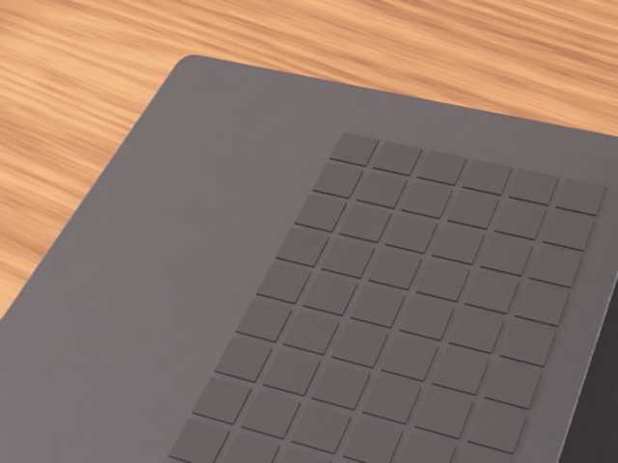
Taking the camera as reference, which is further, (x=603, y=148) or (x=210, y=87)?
(x=210, y=87)

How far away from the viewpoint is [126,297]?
512 mm

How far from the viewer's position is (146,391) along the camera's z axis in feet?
1.578

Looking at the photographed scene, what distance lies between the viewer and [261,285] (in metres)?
0.508

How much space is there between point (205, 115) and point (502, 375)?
18.6 centimetres

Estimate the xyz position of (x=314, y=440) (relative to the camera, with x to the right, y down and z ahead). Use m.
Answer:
(0.002, 0.072, 0.459)

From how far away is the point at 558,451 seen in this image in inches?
17.63

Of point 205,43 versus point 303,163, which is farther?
point 205,43

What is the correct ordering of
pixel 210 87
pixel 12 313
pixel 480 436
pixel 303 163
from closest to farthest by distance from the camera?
pixel 480 436 → pixel 12 313 → pixel 303 163 → pixel 210 87

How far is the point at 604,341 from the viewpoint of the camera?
0.438 meters

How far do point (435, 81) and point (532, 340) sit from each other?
0.532ft

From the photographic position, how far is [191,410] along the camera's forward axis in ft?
1.553

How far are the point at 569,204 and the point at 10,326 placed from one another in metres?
0.220

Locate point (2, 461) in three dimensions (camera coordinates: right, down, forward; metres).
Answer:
(-0.107, 0.080, 0.466)

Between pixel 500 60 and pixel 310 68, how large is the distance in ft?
0.283

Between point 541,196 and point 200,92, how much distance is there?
160mm

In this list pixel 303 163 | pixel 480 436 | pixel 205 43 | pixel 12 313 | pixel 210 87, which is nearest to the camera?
pixel 480 436

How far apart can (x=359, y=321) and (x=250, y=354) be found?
0.042 meters

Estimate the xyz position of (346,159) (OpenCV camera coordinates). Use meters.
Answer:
(0.015, -0.030, 0.550)

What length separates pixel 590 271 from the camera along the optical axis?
499 mm

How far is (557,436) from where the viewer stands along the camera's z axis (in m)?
0.452

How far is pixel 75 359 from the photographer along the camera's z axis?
0.494 metres

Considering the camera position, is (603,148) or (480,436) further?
(603,148)
